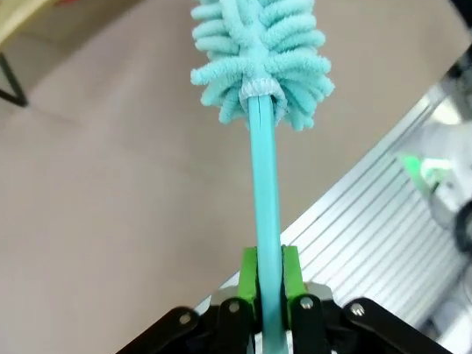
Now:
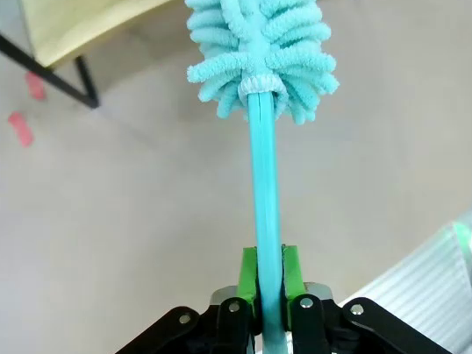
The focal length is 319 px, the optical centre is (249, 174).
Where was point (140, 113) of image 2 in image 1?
[60, 101]
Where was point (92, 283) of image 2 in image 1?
[44, 256]
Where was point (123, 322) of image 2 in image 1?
[75, 288]
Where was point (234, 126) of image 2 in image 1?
[136, 95]
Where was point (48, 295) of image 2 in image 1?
[13, 276]
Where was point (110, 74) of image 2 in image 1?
[34, 77]
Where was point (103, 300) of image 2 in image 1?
[56, 269]
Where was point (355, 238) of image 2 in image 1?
hidden
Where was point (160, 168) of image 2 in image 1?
[81, 143]
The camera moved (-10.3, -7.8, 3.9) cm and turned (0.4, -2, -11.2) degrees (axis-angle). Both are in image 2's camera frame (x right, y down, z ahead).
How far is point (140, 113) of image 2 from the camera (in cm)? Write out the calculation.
In image 1: (60, 101)
Lens distortion: too large to triangulate
Depth ≈ 37.5 cm
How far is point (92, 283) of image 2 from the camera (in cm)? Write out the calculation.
In image 1: (44, 256)
Lens distortion: too large to triangulate
Depth ≈ 36.7 cm
